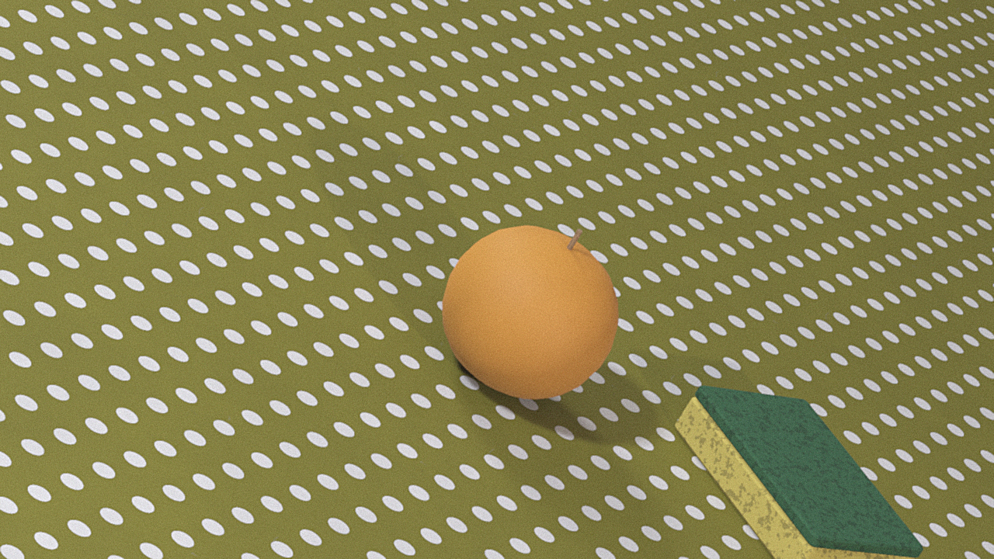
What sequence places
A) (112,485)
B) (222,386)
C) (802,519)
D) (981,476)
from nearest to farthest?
(112,485), (222,386), (802,519), (981,476)

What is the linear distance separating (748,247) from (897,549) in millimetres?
304

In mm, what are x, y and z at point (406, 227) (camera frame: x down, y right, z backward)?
(-24, -43, -1873)

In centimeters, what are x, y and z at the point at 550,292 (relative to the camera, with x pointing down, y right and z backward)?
(0.6, 2.4, -173.8)

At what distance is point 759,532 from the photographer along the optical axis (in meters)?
1.785

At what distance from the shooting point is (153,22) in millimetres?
1922

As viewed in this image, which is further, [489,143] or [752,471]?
[489,143]

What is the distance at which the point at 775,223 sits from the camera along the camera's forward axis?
210.0 centimetres

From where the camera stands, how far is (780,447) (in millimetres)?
1815

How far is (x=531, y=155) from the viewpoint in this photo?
201.6cm

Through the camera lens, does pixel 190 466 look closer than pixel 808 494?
Yes

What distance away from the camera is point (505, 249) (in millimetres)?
1751

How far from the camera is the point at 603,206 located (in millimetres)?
2007

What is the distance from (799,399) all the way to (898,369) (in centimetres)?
16.7

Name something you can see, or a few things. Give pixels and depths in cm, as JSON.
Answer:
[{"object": "sponge", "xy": [791, 477], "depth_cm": 179.4}]

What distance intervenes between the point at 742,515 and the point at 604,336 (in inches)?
4.38

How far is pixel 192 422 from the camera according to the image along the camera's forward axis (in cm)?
162.1

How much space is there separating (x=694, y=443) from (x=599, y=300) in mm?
108
